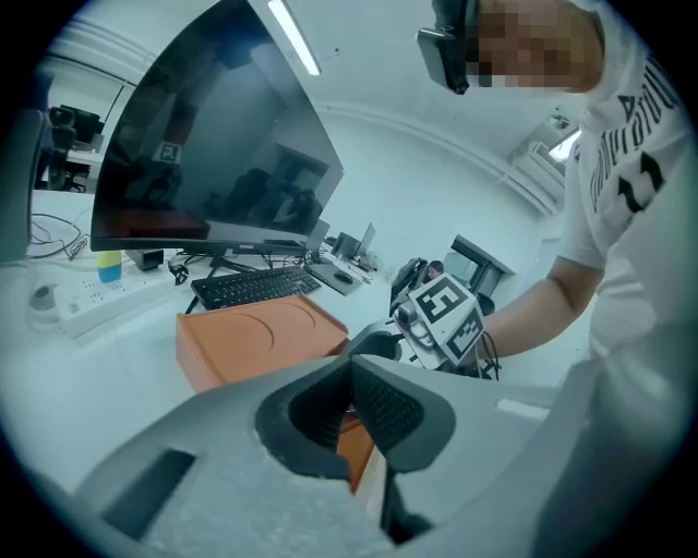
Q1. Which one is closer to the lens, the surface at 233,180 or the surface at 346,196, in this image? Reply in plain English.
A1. Of the surface at 346,196 and the surface at 233,180, the one nearer the lens is the surface at 233,180.

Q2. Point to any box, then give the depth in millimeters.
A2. 255,337, 195 millimeters

